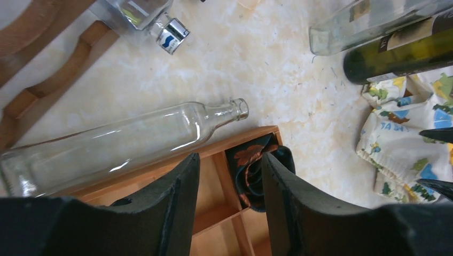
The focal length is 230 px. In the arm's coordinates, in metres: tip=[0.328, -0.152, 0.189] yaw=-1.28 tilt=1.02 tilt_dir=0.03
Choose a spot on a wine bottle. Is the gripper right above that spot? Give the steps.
Wine bottle: at (414, 50)
Spot straight below the gripper: (179, 154)
Error right in the picture ≈ 0.320 m
Error up in the picture ≈ 0.152 m
Picture right, in the arm's axes = (cos(yaw), sin(yaw)) = (cos(-1.28), sin(-1.28)) = (0.287, -0.958)
Picture up, in the arm's axes = (-sin(yaw), cos(yaw)) = (0.958, 0.287)
Move = error right × picture right + error up × picture up = 0.320 × (0.287, -0.958) + 0.152 × (0.958, 0.287) = (0.237, -0.263) m
Goal = tip + move = (0.328, -0.152) + (0.237, -0.263) = (0.565, -0.415) m
Distance to move = √(0.237² + (-0.263)²) = 0.354 m
Lined up (within 0.02 m)? 0.354 ≥ 0.02, so no
